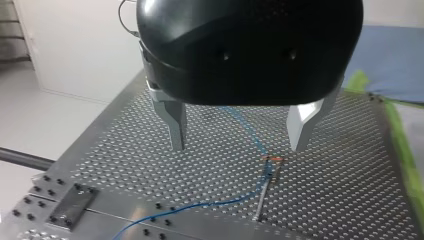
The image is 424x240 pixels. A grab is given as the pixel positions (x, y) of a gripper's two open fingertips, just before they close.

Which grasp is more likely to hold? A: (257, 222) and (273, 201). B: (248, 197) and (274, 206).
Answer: B

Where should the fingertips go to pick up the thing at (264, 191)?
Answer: [[253, 199], [268, 205]]

